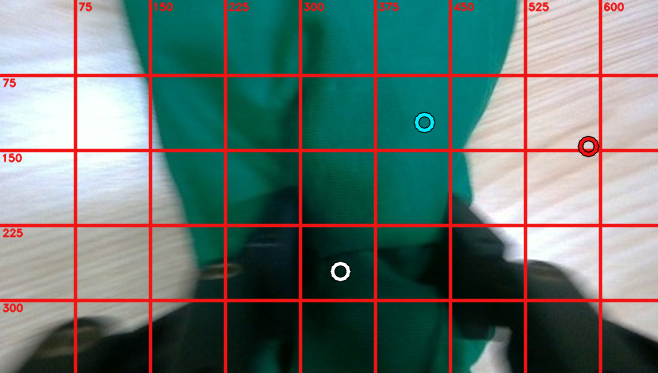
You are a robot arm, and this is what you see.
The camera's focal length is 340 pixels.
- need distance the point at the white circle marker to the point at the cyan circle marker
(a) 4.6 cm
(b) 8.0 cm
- a
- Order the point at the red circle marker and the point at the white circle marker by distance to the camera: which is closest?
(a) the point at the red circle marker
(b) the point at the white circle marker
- b
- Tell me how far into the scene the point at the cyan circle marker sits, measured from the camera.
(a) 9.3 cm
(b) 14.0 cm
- a
